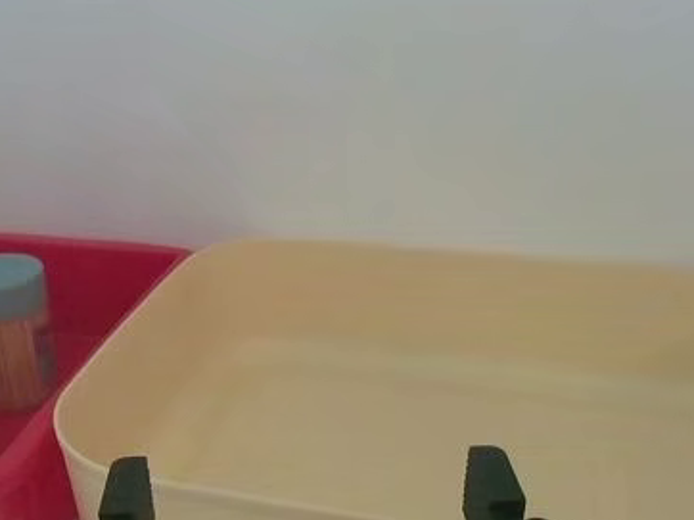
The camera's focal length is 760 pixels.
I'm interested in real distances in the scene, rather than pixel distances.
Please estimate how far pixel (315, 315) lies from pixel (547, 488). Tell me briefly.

Straight line: 17.8 centimeters.

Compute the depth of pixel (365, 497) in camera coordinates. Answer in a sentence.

That's 37.3 centimeters.

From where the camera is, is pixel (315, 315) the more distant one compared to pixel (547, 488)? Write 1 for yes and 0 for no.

1

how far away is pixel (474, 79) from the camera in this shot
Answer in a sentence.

The camera is 44.3 centimeters from pixel (474, 79).

